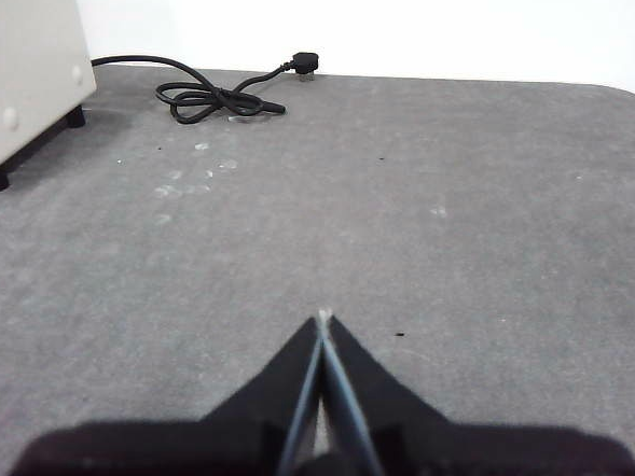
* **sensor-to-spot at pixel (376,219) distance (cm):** 39.4
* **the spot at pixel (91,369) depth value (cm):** 26.2
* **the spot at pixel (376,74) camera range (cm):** 72.0
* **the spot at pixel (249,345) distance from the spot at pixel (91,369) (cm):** 8.4
